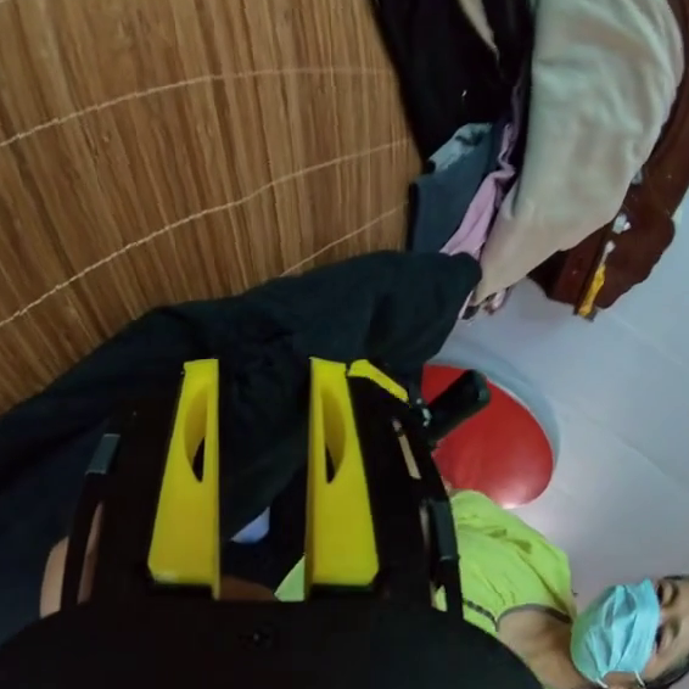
Input: What distance is there between the surface at 116,222 and the surface at 454,130?
Output: About 0.475 metres
Input: Am I right that the surface at 265,278 is closer to the camera than the surface at 454,151, or not? Answer yes or no.
Output: Yes
Input: Estimate the camera's range to the surface at 454,130.
Output: About 0.446 metres
Input: The surface at 97,139 or the surface at 116,222: which one is farther away from the camera?
Output: The surface at 116,222
Input: Distance of the surface at 18,302 from the lens?
Output: About 0.124 metres
Input: What's the straight distance from the surface at 97,139 over to the surface at 18,302?
Output: About 0.099 metres
